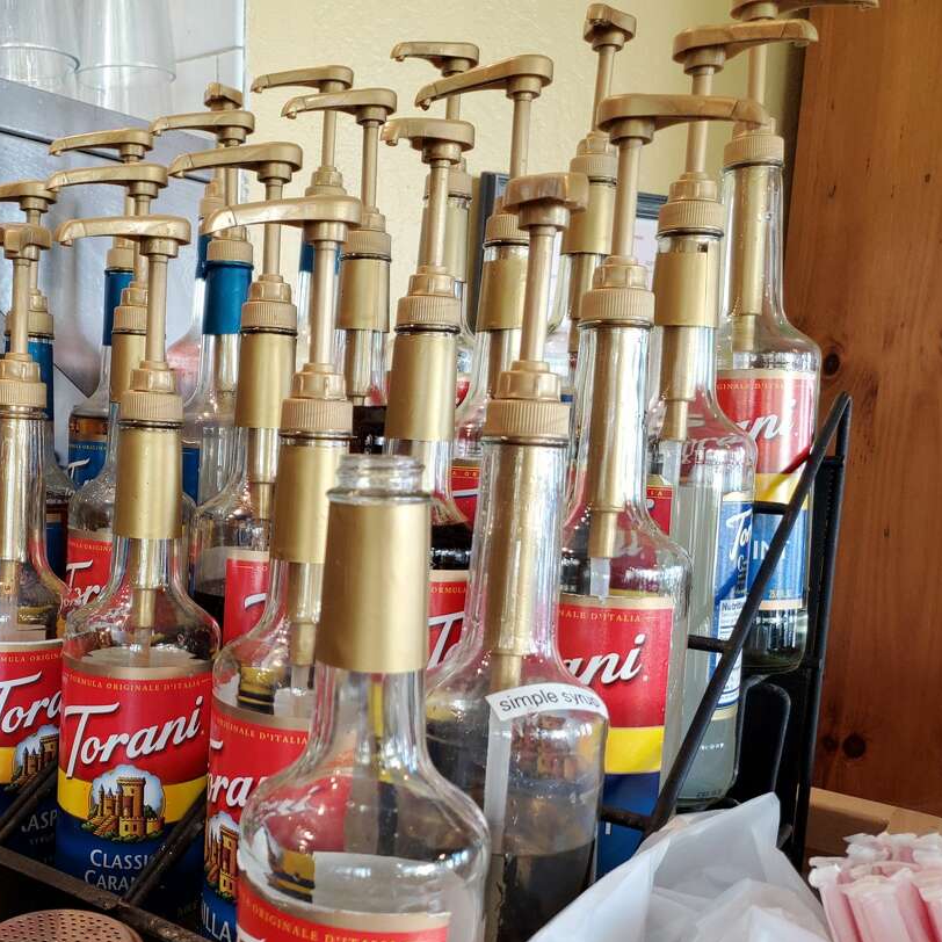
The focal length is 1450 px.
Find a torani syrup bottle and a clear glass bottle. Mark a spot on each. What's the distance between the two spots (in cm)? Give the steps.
Torani syrup bottle: pixel (296, 573), depth ≈ 64.1 cm
Clear glass bottle: pixel (139, 646), depth ≈ 73.7 cm
Offset across the image ≈ 8.7 cm
Depth offset = 73.7 - 64.1 = 9.6 cm
Total distance = √(offset across the image² + depth offset²) = √(8.7² + 9.6²) = 13.0 cm
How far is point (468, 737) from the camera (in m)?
0.631
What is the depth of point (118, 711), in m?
0.702
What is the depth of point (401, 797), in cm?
56.1
